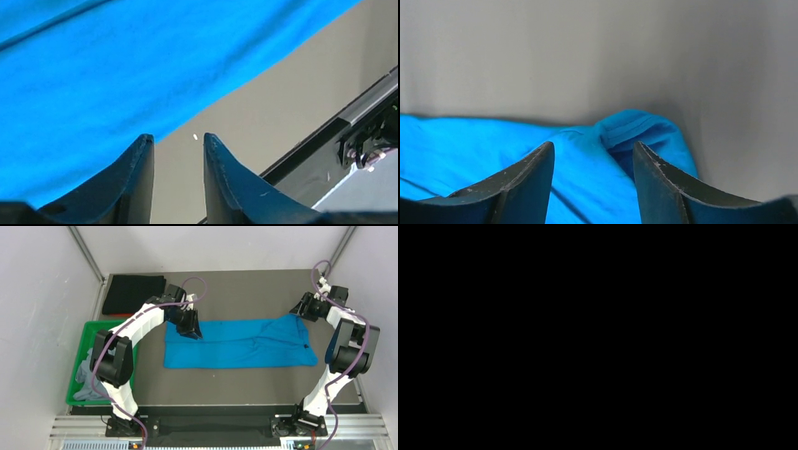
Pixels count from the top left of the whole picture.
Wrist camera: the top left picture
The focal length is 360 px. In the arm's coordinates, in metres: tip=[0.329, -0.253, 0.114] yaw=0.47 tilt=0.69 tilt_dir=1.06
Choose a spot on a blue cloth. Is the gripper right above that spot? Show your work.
Blue cloth: pixel (107, 14)
Going straight down, the gripper lands at: (92, 67)
Error right in the picture ≈ 0.013 m
Error up in the picture ≈ 0.032 m
Picture right, in the arm's axes = (cos(yaw), sin(yaw)) = (cos(0.47), sin(0.47)) = (0.892, 0.453)
Picture up, in the arm's axes = (-sin(yaw), cos(yaw)) = (-0.453, 0.892)
Move = error right * picture right + error up * picture up = 0.013 * (0.892, 0.453) + 0.032 * (-0.453, 0.892) = (-0.003, 0.034) m
Target = tip + move = (0.329, -0.253) + (-0.003, 0.034) = (0.326, -0.219) m
Distance to move = sqrt((-0.003)^2 + 0.034^2) = 0.034 m
Lined up (within 0.02 m)? 0.034 >= 0.02, so no
